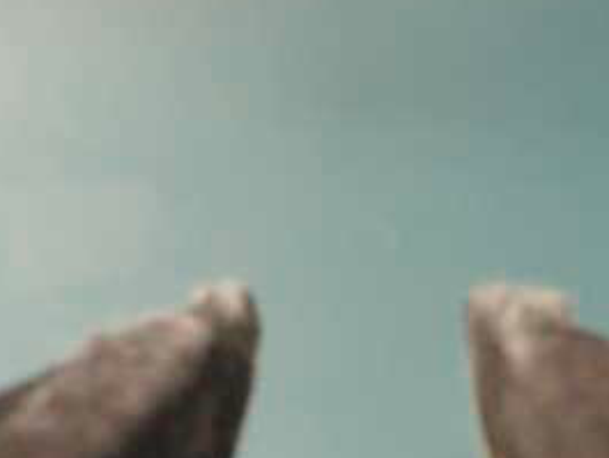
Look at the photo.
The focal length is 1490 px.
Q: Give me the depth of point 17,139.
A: 23.4cm.
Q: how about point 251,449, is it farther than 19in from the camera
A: No.
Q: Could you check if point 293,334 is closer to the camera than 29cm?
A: Yes.
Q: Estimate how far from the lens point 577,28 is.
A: 22.2cm.
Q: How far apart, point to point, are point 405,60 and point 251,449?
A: 6.5cm.
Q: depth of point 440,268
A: 22.7cm.
